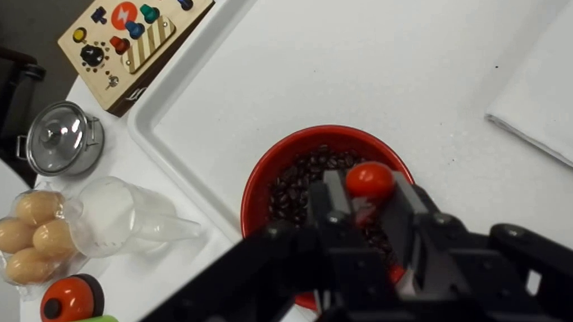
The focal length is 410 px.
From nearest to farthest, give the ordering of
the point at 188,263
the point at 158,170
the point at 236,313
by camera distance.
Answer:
the point at 236,313
the point at 188,263
the point at 158,170

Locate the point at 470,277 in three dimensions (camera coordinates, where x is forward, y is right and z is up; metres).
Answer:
(0.096, 0.042, -0.027)

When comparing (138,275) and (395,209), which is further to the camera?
(138,275)

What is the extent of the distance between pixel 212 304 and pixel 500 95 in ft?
1.182

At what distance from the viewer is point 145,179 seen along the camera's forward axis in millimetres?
502

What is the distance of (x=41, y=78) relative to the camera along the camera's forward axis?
1562 mm

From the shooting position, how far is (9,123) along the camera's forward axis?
5.048 feet

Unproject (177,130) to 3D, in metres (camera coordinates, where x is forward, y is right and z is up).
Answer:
(0.499, -0.132, 0.037)

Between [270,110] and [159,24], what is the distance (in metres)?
0.183

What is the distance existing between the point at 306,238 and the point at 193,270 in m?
0.362

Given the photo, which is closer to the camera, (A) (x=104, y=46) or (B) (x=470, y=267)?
(B) (x=470, y=267)

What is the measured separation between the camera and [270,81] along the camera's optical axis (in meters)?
0.470

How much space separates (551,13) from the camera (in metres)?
0.387

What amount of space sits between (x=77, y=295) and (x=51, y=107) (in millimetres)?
237

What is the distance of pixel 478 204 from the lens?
1.225ft

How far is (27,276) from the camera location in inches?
18.26

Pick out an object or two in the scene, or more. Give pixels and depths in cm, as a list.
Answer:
- spoon [369,180]: 15.8 cm

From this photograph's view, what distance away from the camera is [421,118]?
15.97 inches
